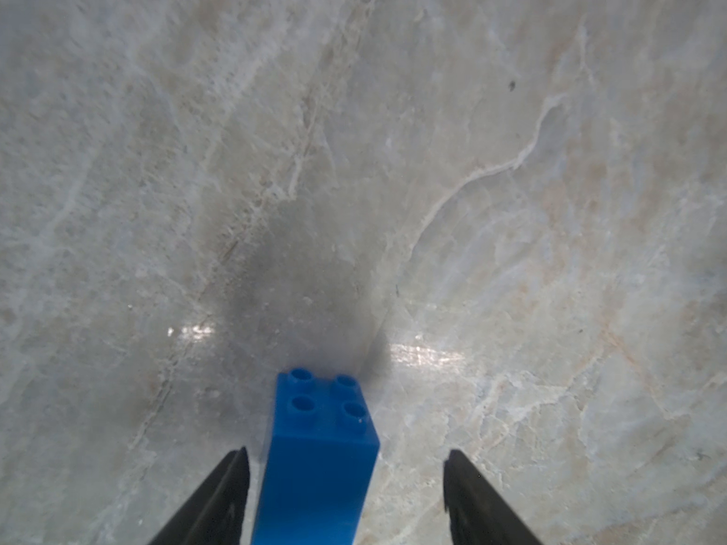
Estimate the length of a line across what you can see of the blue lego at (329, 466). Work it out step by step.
Actual size ≈ 3.0 cm
Edges: (268, 457), (371, 473)
Apparent size = √((371 - 268)² + (473 - 457)²) = 104 px
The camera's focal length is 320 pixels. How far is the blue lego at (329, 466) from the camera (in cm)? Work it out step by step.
Distance = focal length · actual size / apparent size = 320 · 3.0 / 104 = 9.2 cm
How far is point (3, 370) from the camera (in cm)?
9.9
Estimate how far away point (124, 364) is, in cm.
10.5
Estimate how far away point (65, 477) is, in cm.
11.1
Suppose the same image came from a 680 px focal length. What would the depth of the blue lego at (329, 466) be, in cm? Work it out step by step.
Distance = focal length · actual size / apparent size = 680 · 3.0 / 104 = 19.6 cm
